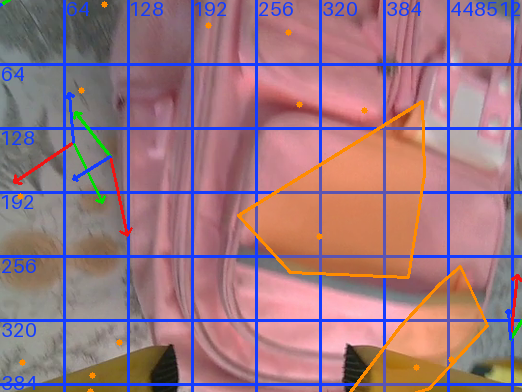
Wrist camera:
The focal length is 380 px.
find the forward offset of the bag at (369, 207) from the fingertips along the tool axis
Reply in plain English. 6.0 in.
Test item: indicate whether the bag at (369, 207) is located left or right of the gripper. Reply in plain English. Right, that's it.
